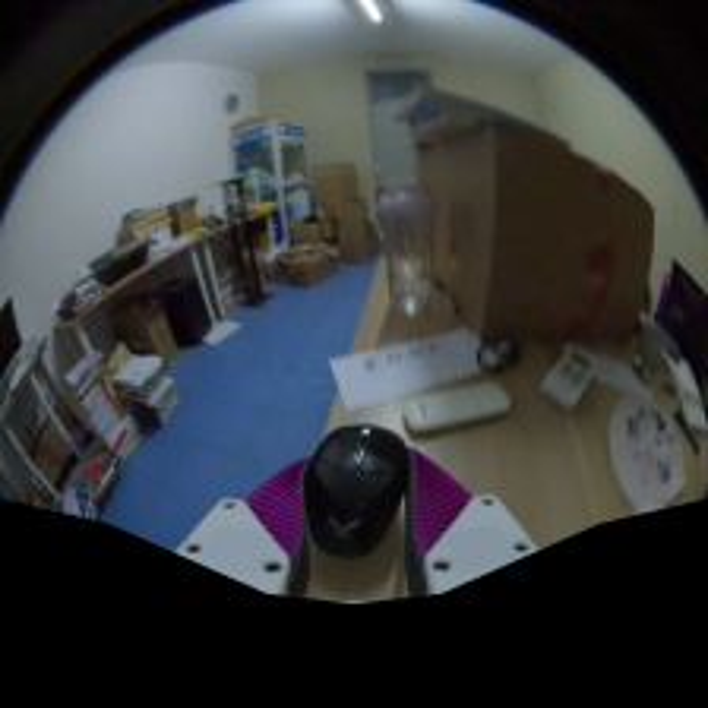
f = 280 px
Question: How far does the camera sit from the point at (x=219, y=447) (mm)? A rough figure will do.
Answer: 1111 mm

Question: How far does the camera sit from the point at (x=172, y=453) (mm)? A rough figure will do.
Answer: 1058 mm

Question: How far does the camera sit from the point at (x=545, y=374) (mm)? A rough figure will do.
Answer: 314 mm

Question: How far does the camera sit from the point at (x=396, y=428) (mm)? A rough figure will do.
Answer: 275 mm

Question: How far does the camera sit from the point at (x=485, y=529) (mm)? A rough figure will do.
Answer: 75 mm

Question: How far does the camera sit from the point at (x=327, y=387) (mm)? A rough figure will do.
Answer: 1438 mm

Question: Kindly provide the distance between the point at (x=485, y=529) and the point at (x=545, y=374). I need it in mm. A rough figure will do.
Answer: 324 mm

Question: distance from the point at (x=172, y=453) to the point at (x=327, y=387) (mm)? A rough figure will do.
Answer: 889 mm

